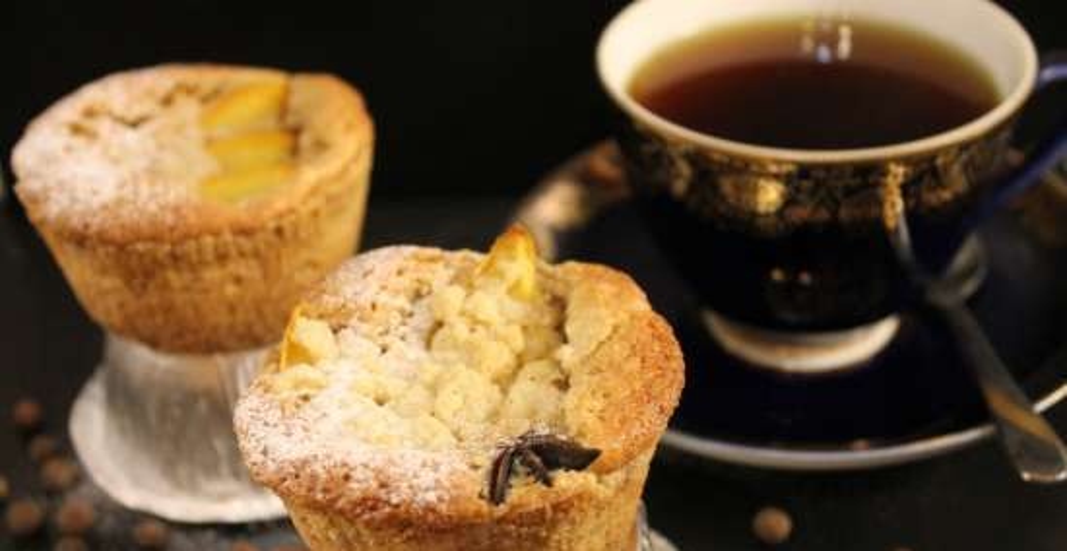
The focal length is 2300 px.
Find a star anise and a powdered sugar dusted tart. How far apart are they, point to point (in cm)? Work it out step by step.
Star anise: pixel (536, 460), depth ~ 38.6 cm
Powdered sugar dusted tart: pixel (198, 198), depth ~ 45.9 cm
Difference across the image ~ 8.2 cm
Depth difference = 45.9 - 38.6 = 7.3 cm
Distance = sqrt(difference across the image**2 + depth difference**2) = sqrt(8.2**2 + 7.3**2) = 11.0 cm
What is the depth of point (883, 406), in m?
0.475
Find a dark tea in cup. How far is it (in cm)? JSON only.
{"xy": [813, 84], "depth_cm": 49.6}
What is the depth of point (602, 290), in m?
0.420
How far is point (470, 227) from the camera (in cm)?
56.7
